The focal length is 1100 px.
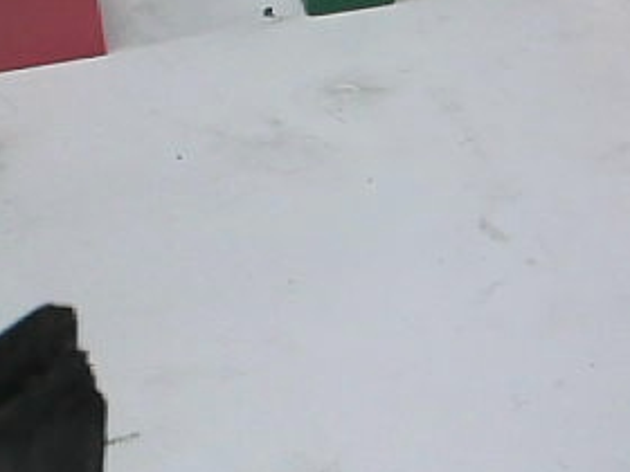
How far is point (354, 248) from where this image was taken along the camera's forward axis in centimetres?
47.3

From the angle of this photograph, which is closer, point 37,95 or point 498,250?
point 498,250

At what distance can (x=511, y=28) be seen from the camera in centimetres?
56.3

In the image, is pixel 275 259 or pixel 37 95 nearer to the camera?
pixel 275 259

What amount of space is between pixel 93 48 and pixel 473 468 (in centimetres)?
27.1

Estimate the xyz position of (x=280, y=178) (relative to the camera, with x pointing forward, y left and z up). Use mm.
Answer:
(496, 16, 26)

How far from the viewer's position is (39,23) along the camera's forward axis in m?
0.515

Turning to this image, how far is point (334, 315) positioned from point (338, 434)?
5.3 centimetres

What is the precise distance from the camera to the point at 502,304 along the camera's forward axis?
45.6cm

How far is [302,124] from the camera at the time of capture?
0.518 metres

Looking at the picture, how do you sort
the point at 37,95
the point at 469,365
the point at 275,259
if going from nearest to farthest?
the point at 469,365, the point at 275,259, the point at 37,95

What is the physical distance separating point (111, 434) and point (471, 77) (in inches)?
9.64

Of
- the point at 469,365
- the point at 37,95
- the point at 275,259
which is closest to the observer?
the point at 469,365

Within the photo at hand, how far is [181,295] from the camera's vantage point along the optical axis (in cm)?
45.6

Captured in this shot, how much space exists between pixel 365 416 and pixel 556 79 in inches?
8.36

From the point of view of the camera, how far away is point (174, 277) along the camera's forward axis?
0.462m

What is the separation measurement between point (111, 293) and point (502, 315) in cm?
15.9

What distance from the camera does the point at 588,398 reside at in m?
0.429

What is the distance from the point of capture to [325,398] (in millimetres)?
428

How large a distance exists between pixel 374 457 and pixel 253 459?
4.4 centimetres

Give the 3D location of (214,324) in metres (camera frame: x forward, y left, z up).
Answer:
(0.447, 0.039, -0.035)

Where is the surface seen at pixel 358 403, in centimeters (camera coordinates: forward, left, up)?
(42.6, -1.7, -6.3)
